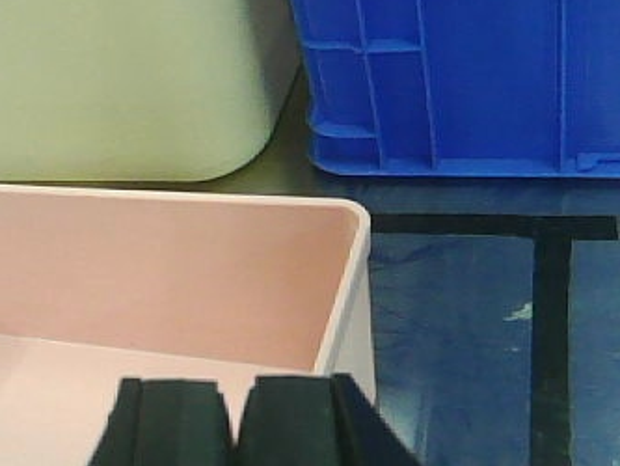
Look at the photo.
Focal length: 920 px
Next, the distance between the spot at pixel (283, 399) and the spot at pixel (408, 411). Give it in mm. ~315 mm.
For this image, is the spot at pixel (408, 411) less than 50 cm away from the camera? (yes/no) Yes.
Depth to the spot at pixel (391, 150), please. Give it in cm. ~51.2 cm.
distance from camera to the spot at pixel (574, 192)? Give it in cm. ~49.3 cm.
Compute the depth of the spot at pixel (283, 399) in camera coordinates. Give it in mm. ~100 mm.
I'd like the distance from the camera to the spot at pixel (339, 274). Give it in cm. ~36.0 cm.
